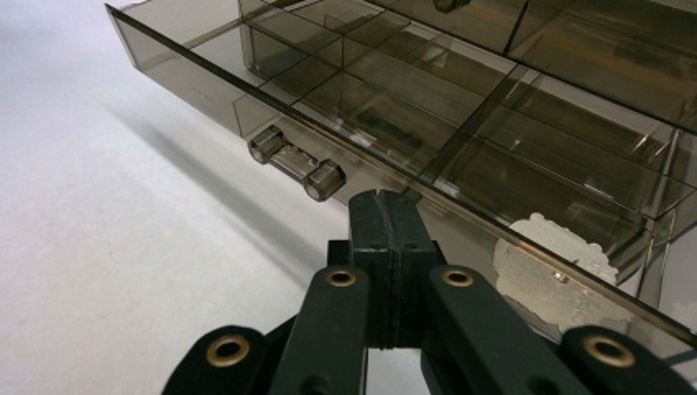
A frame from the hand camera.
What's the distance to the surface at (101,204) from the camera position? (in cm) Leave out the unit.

15.6

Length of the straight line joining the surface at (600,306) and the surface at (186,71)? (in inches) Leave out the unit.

5.9

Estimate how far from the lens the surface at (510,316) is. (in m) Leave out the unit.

0.058

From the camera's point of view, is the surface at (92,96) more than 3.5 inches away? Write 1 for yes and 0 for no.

1

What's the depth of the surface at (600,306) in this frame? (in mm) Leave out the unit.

69

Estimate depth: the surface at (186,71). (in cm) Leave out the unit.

13.8

